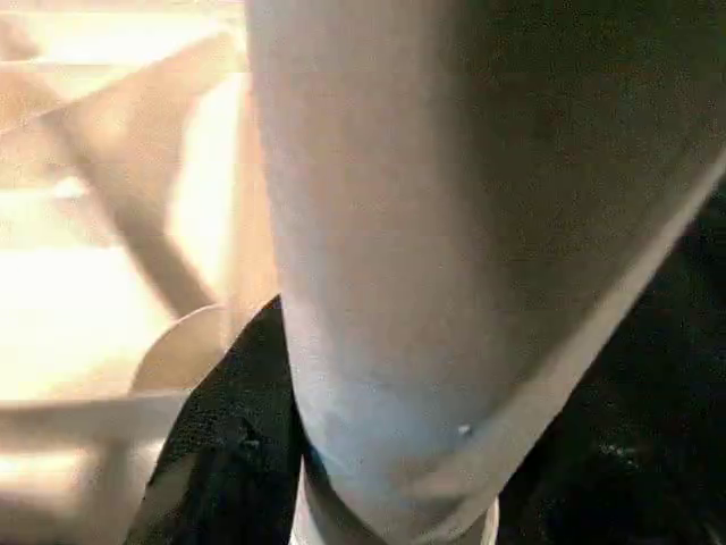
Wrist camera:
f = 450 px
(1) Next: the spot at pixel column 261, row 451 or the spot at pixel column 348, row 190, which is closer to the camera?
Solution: the spot at pixel column 348, row 190
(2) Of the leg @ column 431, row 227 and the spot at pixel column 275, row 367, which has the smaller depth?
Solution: the leg @ column 431, row 227
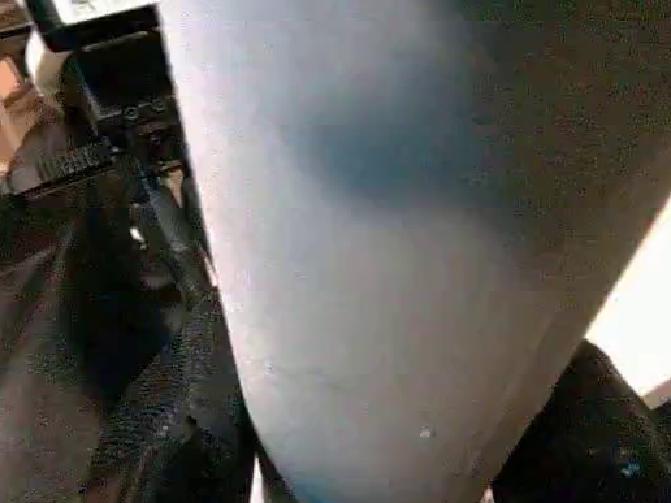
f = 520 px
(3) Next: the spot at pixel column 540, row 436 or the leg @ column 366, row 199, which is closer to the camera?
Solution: the leg @ column 366, row 199
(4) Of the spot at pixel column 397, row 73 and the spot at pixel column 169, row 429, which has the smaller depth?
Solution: the spot at pixel column 397, row 73
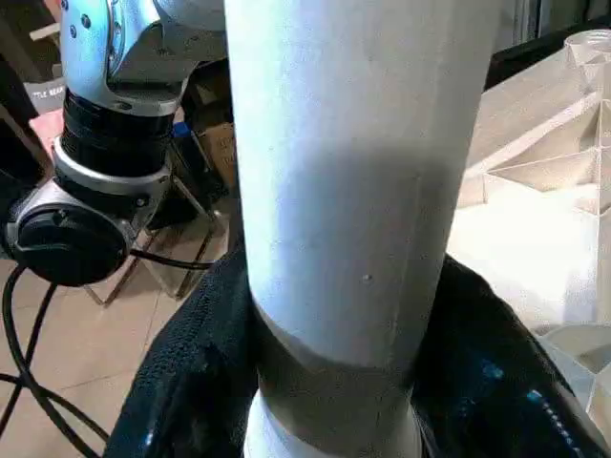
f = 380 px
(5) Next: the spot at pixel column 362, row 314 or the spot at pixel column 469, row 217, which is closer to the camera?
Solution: the spot at pixel column 362, row 314
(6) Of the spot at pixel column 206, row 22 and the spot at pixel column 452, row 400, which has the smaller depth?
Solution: the spot at pixel column 452, row 400
